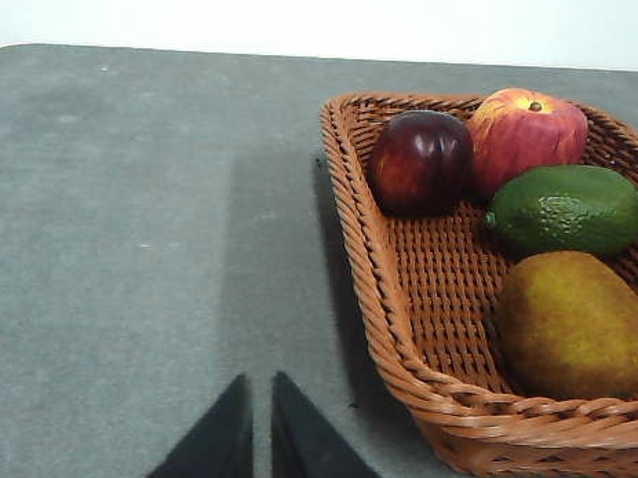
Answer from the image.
The real-world width of the dark purple fruit @ 419,161 is close to 6 cm.
The distance of the red apple @ 525,135 from the yellow-brown fruit @ 576,325 is about 15 cm.
The yellow-brown fruit is at a depth of 25 cm.
